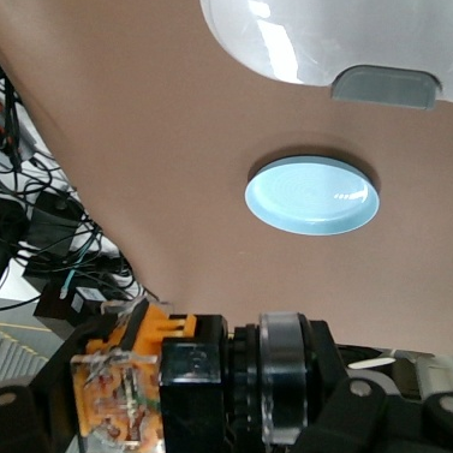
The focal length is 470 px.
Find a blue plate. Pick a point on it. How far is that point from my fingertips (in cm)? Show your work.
Where the fingertips would meet: pixel (200, 338), depth ~ 16.4 cm
Blue plate: pixel (307, 194), depth ~ 66.0 cm
Ahead = object depth - fingertip depth = 66.0 - 16.4 = 49.6 cm
Right of the fingertips ~ 11.9 cm
Down from the fingertips ~ -2.4 cm
Total distance = sqrt(ahead**2 + right**2 + down**2) = sqrt(49.6**2 + 11.9**2 + (-2.4)**2) = 51.1 cm
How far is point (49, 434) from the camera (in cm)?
11.4
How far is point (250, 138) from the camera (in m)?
0.592
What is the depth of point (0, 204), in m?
0.854
